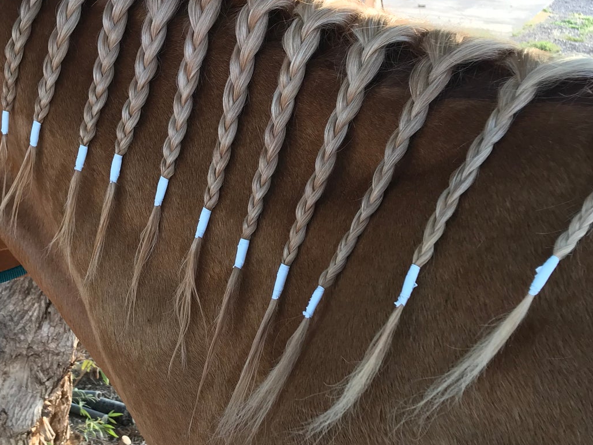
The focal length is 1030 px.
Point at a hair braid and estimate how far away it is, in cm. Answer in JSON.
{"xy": [315, 184], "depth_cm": 123.7}
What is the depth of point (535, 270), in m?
1.141
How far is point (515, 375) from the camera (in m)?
1.127
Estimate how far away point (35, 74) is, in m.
1.427
